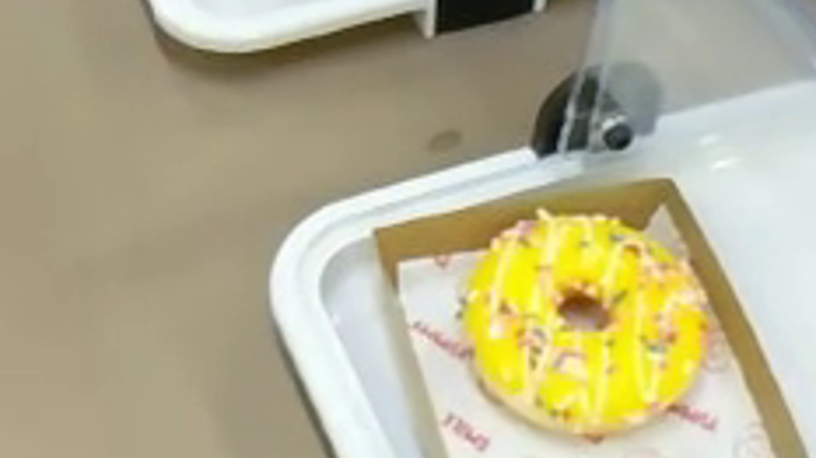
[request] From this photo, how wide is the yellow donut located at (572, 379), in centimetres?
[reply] I'd estimate 9.1cm.
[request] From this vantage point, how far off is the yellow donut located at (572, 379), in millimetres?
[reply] The yellow donut located at (572, 379) sits about 465mm away.
